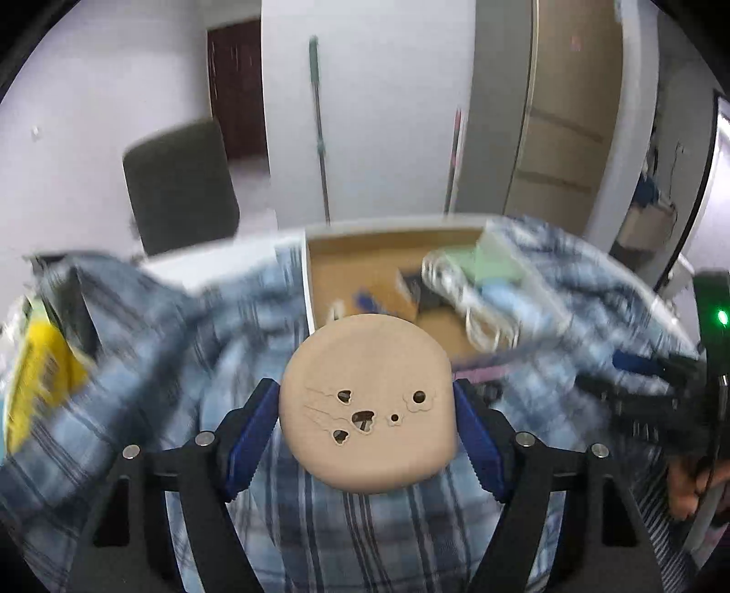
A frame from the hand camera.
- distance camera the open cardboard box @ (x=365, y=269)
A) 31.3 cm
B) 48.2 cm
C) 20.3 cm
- A
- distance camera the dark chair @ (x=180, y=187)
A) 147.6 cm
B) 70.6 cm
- B
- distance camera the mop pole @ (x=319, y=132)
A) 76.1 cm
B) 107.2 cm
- B
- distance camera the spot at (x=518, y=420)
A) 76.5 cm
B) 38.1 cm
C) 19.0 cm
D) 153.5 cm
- C
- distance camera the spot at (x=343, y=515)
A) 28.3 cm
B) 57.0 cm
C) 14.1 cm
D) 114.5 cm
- C
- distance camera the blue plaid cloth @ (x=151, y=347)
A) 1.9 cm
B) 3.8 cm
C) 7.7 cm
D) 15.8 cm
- D
